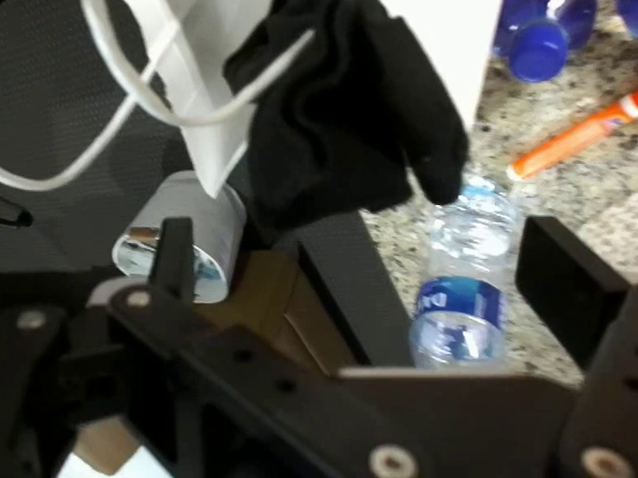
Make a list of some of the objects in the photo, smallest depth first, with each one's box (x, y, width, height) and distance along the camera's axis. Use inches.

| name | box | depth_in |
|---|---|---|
| clear plastic water bottle | [410, 174, 107, 195] | 16.6 |
| white cylindrical container | [112, 170, 135, 133] | 80.7 |

